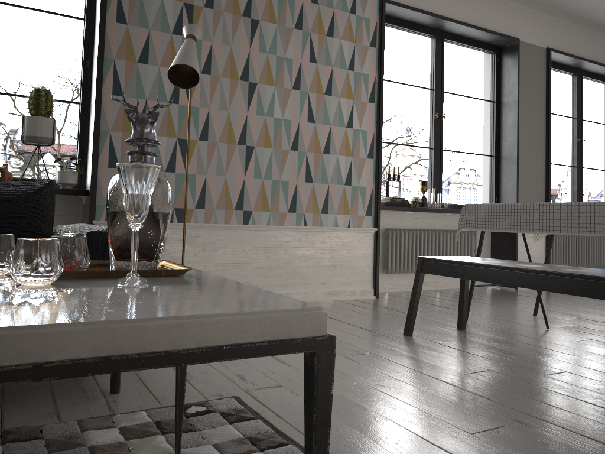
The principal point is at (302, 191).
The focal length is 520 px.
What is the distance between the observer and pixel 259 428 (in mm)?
1554

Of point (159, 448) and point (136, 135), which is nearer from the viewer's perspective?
point (136, 135)

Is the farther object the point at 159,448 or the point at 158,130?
the point at 158,130

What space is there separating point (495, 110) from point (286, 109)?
2658 mm

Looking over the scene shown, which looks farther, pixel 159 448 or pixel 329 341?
pixel 159 448

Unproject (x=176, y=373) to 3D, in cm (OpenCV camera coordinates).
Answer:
(-34, 49, 139)

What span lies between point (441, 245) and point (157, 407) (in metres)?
3.88

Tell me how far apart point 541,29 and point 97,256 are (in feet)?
18.0

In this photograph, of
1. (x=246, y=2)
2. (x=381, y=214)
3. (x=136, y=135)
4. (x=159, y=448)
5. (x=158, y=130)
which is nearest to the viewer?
(x=136, y=135)

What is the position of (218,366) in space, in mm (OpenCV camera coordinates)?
(-362, 758, 2265)

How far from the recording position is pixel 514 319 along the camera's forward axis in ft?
11.9

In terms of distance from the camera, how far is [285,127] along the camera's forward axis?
13.5 ft

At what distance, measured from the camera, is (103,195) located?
344cm

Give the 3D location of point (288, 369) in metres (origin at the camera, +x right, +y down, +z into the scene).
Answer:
(-0.06, 0.77, 2.25)

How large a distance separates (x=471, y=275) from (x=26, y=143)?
2.72 metres

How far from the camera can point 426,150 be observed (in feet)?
151

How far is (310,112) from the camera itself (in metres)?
4.24

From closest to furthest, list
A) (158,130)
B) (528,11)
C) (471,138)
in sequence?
(158,130), (528,11), (471,138)

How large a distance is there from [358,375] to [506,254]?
12.4 feet

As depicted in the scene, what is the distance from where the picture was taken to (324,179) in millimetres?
4284

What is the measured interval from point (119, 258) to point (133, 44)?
2.76 metres

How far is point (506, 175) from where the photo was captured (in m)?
5.50

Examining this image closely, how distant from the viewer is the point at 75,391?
1.88 meters
